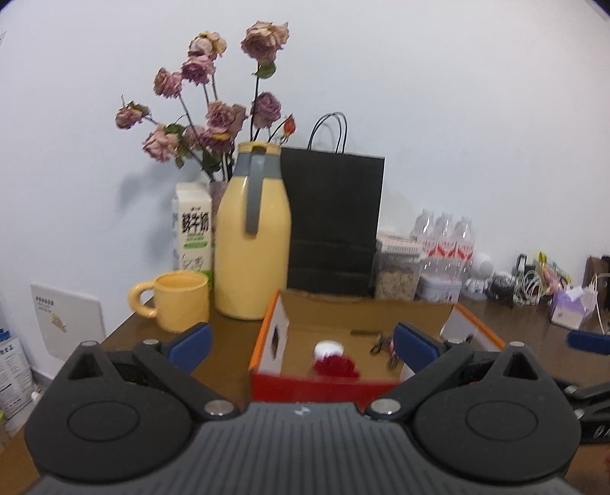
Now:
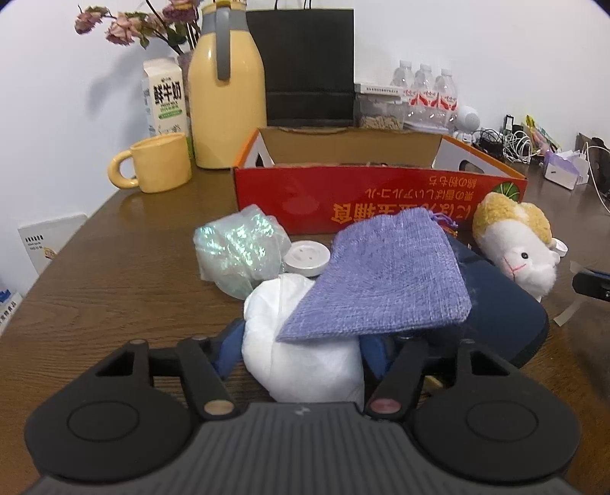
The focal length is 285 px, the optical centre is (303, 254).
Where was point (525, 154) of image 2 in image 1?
[535, 294]
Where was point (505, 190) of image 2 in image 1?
hidden
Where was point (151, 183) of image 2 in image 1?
[169, 323]
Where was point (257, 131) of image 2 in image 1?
[277, 294]
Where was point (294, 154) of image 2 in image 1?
[309, 318]
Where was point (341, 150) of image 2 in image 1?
[355, 318]
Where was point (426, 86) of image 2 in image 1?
[445, 235]
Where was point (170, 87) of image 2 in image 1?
[198, 217]
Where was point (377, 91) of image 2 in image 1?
[397, 250]
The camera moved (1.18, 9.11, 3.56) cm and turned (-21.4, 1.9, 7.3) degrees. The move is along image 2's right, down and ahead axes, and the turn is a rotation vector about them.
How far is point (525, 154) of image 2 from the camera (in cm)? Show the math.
In image 1: (535, 294)
Lens distortion: too large to triangulate
Estimated depth ≈ 64.8 cm
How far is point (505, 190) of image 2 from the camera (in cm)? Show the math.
In image 1: hidden, so can't triangulate
Estimated depth ≈ 25.4 cm
